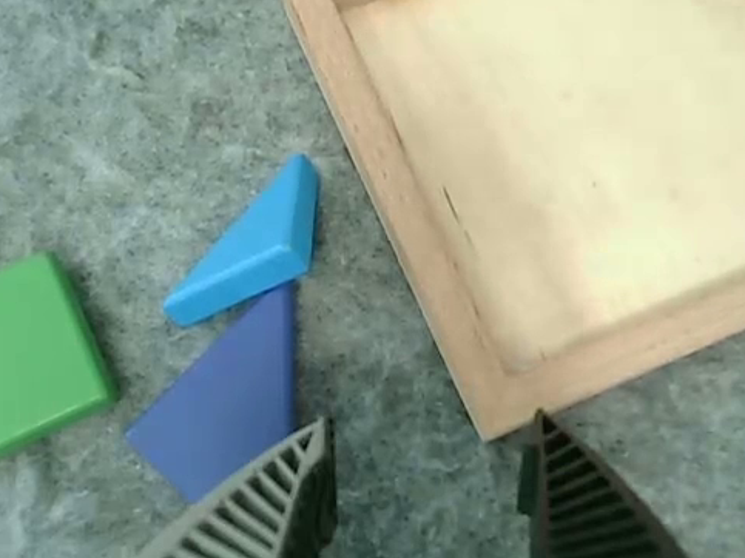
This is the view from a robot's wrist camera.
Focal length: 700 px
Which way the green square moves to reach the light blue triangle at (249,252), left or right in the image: right.
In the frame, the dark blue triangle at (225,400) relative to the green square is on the right.
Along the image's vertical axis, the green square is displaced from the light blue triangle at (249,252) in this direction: down.
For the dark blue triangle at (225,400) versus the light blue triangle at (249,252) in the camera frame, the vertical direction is down.
